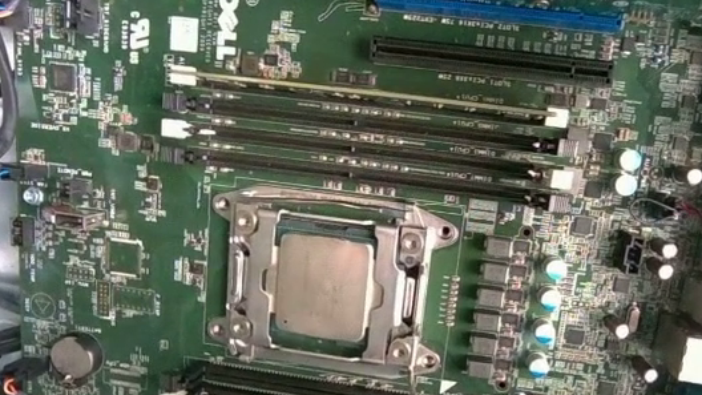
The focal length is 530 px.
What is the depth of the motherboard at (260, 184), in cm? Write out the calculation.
Real size ≈ 29.0 cm
Endpoints: (19, 160), (690, 228)
Size in the image = √((690 - 19)² + (228 - 160)²) = 674 px
Depth = focal length · real size / size in the image = 530 · 29.0 / 674 = 22.8 cm
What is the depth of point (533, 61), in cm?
19.9
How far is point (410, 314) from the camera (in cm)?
22.4
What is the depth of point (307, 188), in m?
0.221
